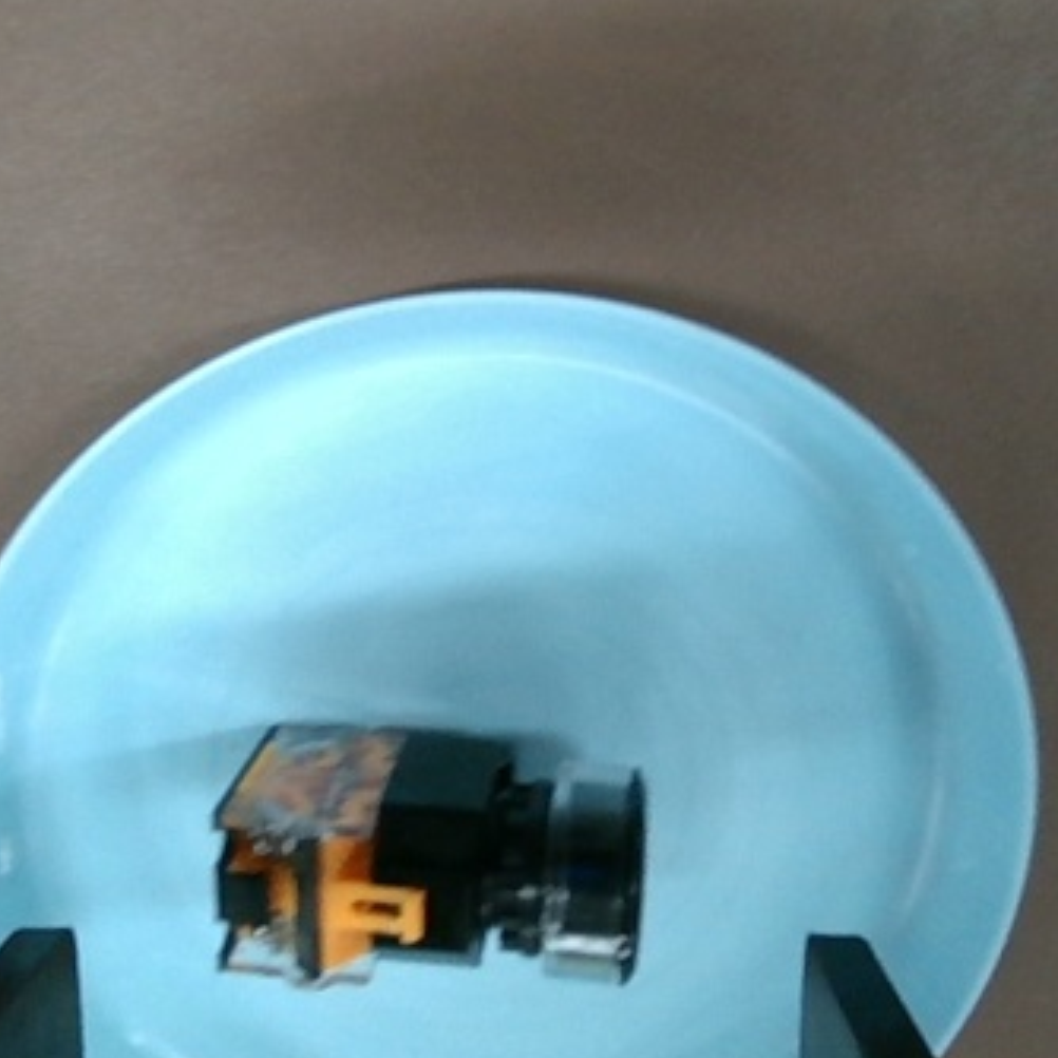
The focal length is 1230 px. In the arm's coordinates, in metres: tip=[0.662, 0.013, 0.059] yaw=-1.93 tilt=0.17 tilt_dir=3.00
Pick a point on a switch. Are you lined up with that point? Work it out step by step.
Switch: pixel (429, 856)
Where the gripper would land: (443, 909)
Gap right in the picture ≈ -0.002 m
Gap up in the picture ≈ 0.008 m
Picture right, in the arm's axes = (cos(yaw), sin(yaw)) = (cos(-1.93), sin(-1.93)) = (-0.352, -0.936)
Picture up, in the arm's axes = (-sin(yaw), cos(yaw)) = (0.936, -0.352)
Move = gap right × picture right + gap up × picture up = -0.002 × (-0.352, -0.936) + 0.008 × (0.936, -0.352) = (0.008, -0.001) m
Target = tip + move = (0.662, 0.013) + (0.008, -0.001) = (0.670, 0.012) m
Length of the move = √(0.008² + (-0.001)²) = 0.008 m
Lined up (within 0.02 m)? 0.008 < 0.02, so yes
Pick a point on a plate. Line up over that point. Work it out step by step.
Plate: pixel (508, 492)
Where the gripper would land: (443, 909)
Gap right in the picture ≈ 0.013 m
Gap up in the picture ≈ 0.057 m
Picture right, in the arm's axes = (cos(yaw), sin(yaw)) = (cos(-1.93), sin(-1.93)) = (-0.352, -0.936)
Picture up, in the arm's axes = (-sin(yaw), cos(yaw)) = (0.936, -0.352)
Move = gap right × picture right + gap up × picture up = 0.013 × (-0.352, -0.936) + 0.057 × (0.936, -0.352) = (0.049, -0.032) m
Target = tip + move = (0.662, 0.013) + (0.049, -0.032) = (0.711, -0.019) m
Length of the move = √(0.049² + (-0.032)²) = 0.059 m
Lined up to begin with (within 0.02 m)? 0.059 ≥ 0.02, so no
